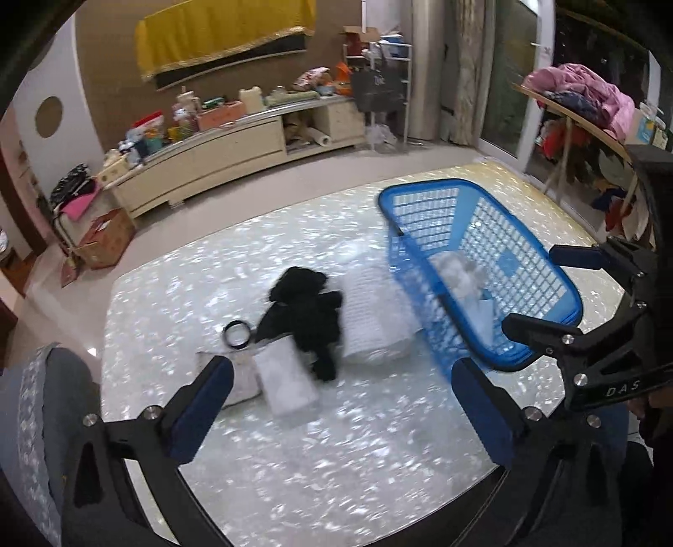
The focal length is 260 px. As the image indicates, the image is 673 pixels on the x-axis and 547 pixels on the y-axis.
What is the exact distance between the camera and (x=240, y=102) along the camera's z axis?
1131mm

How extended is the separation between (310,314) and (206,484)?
266mm

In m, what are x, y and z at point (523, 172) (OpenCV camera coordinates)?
(1.467, -0.869, 1.532)

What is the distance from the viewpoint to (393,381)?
11.72 inches

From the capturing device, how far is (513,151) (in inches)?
62.39

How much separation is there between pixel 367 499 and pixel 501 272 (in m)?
0.354

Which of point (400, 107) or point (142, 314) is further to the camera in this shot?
point (400, 107)

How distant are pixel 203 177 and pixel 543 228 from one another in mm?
1662

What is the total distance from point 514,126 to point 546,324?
2378 millimetres

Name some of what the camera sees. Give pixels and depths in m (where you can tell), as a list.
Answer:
- clothes rack [589, 109]
- grey chair [38, 420]
- folded white cloth [374, 319]: 0.318 m
- small white packet [286, 378]: 0.287 m
- black ring [237, 333]
- blue lattice basket [542, 269]: 0.258 m

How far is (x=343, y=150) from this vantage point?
168.0 centimetres

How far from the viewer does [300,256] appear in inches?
17.23

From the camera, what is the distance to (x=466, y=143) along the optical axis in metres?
1.785

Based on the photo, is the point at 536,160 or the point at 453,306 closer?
the point at 453,306

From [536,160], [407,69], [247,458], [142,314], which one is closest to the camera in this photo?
[247,458]

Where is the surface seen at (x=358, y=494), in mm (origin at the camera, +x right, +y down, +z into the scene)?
(20, 235, 213)

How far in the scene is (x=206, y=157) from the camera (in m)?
1.248

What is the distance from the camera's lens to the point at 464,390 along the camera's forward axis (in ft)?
0.303
